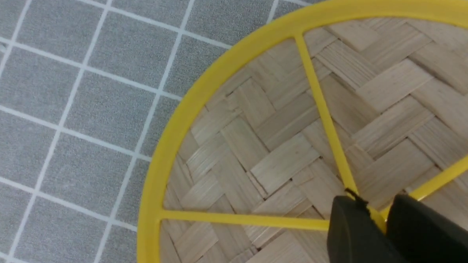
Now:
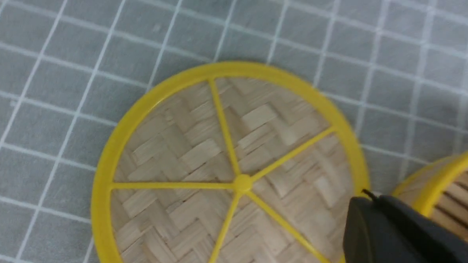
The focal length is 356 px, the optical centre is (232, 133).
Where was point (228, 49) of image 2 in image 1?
out of view
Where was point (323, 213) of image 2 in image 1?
hidden
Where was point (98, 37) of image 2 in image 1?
out of view
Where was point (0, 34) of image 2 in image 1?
out of view
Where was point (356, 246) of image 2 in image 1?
on the gripper
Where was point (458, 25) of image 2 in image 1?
out of view
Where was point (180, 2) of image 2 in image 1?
out of view
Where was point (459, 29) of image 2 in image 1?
out of view
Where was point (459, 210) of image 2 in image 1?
out of view
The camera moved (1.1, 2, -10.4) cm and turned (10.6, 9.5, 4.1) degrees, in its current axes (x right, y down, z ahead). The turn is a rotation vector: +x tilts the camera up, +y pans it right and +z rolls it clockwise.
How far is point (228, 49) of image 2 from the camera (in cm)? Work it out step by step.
Same point in image 1: out of view, so can't triangulate
Depth ≈ 34.8 cm
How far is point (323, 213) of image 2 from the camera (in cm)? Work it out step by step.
Same point in image 1: hidden, so can't triangulate
Depth ≈ 29.2 cm
